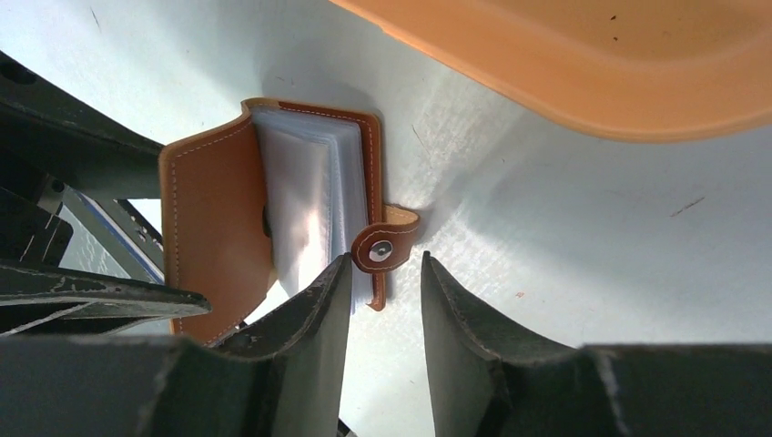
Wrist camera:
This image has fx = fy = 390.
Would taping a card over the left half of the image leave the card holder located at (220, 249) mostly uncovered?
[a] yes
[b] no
[b] no
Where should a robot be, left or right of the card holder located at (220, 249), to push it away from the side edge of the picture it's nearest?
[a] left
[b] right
[a] left
